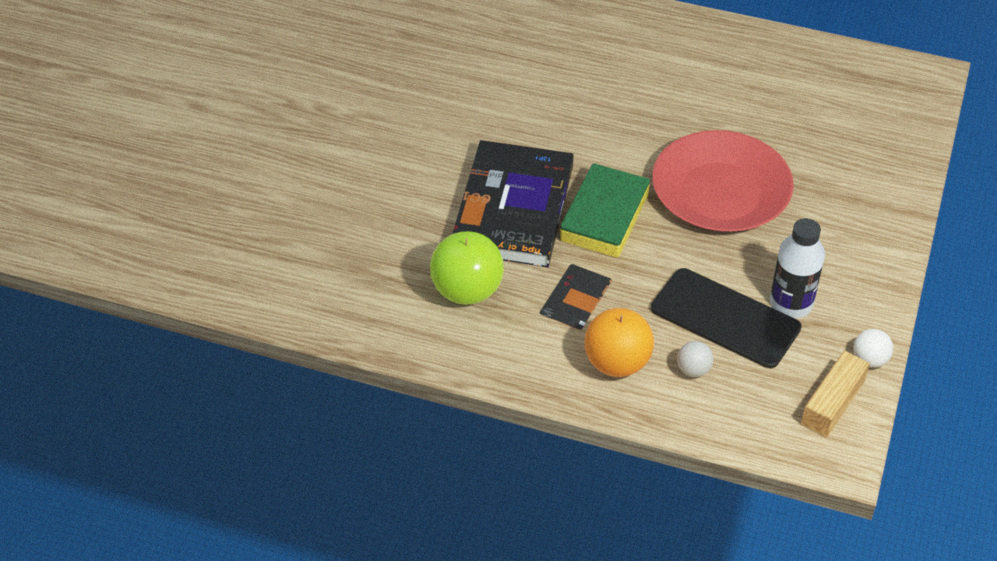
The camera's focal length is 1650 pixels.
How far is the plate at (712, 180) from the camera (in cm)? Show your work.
True size: about 17.0 cm
Opposite edges: (653, 180), (793, 180)
Size in the image = 793 - 653 = 140 px
Distance = focal length * true size / size in the image = 1650 * 17.0 / 140 = 200.4 cm
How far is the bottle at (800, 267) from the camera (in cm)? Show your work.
True size: about 4.9 cm
Opposite edges: (777, 262), (820, 272)
Size in the image = sqrt((820 - 777)^2 + (272 - 262)^2) = 44 px
Distance = focal length * true size / size in the image = 1650 * 4.9 / 44 = 183.8 cm
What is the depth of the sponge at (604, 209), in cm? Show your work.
True size: about 7.9 cm
Opposite edges: (575, 196), (634, 223)
Size in the image = sqrt((634 - 575)^2 + (223 - 196)^2) = 65 px
Distance = focal length * true size / size in the image = 1650 * 7.9 / 65 = 200.5 cm
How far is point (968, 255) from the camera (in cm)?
279.5
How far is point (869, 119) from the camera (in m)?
2.095
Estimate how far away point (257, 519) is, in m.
2.449
